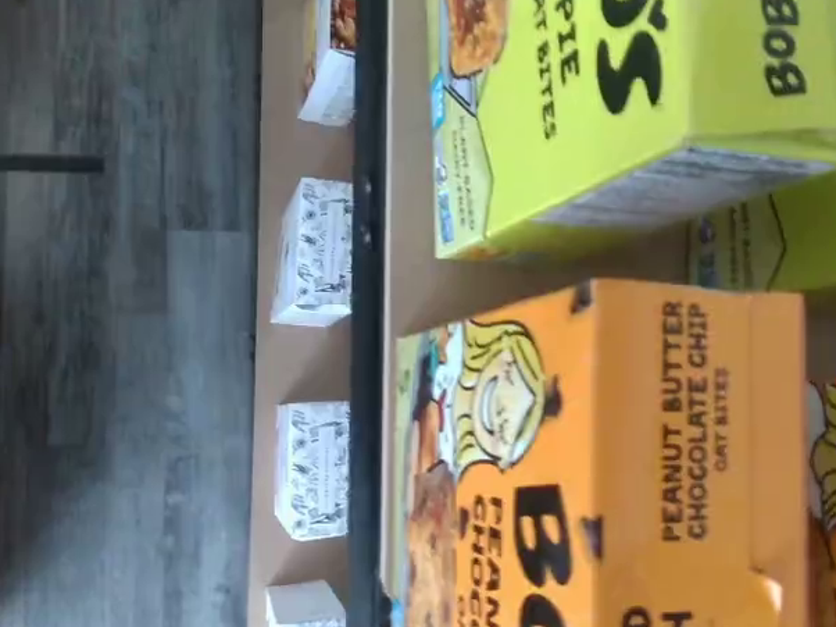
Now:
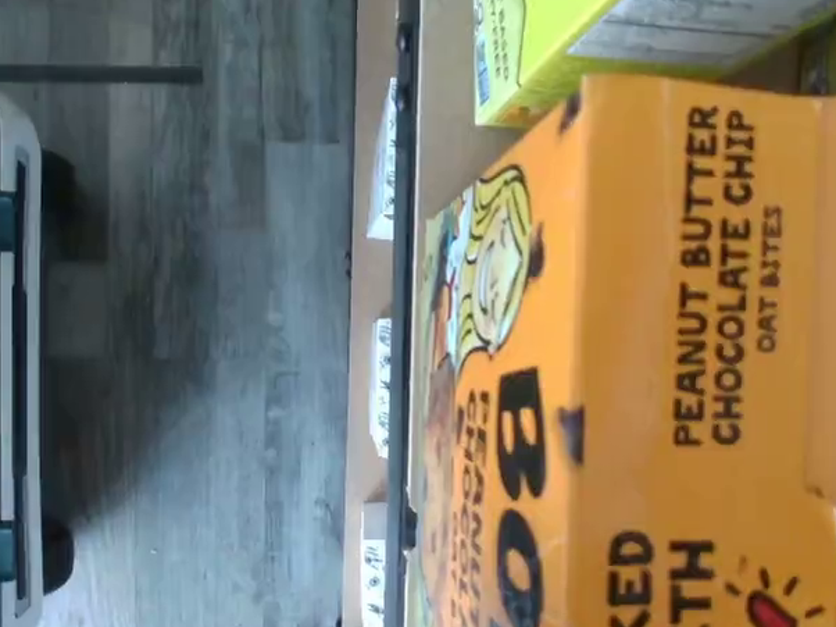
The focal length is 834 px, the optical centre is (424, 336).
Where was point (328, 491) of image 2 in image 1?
[228, 576]
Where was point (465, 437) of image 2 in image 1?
[472, 533]
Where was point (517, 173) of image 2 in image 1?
[521, 329]
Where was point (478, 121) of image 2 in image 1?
[439, 255]
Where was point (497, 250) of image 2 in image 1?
[503, 385]
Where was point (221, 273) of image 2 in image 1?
[120, 357]
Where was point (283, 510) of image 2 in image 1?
[182, 598]
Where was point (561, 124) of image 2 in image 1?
[571, 307]
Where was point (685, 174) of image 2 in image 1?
[662, 348]
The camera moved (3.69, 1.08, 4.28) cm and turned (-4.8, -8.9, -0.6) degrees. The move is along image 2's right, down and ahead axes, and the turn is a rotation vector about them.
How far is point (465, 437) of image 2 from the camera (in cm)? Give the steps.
Match in image 1: (472, 533)
Lens distortion: small
Corrected for the turn = (472, 533) rotated by (4.8, 8.9, 0.6) degrees = (601, 465)
Disparity in x = 601 − 465 = 136 px
Pixels from centre = 601 − 424 = 177 px
Depth = (focal length × move right − pixels from centre × move ahead) ÷ disparity = (834 × 3.69 − 177 × 4.28) ÷ 136 = (3077.46 − 757.56) ÷ 136 = 2319.9 ÷ 136 = 17.1 cm
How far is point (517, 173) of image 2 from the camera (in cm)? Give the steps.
Match in image 1: (521, 329)
Lens distortion: small
Corrected for the turn = (521, 329) rotated by (4.8, 8.9, 0.6) degrees = (657, 259)
Disparity in x = 657 − 517 = 140 px
Pixels from centre = 657 − 424 = 233 px
Depth = (focal length × move right − pixels from centre × move ahead) ÷ disparity = (834 × 3.69 − 233 × 4.28) ÷ 140 = (3077.46 − 997.24) ÷ 140 = 2080.22 ÷ 140 = 14.9 cm
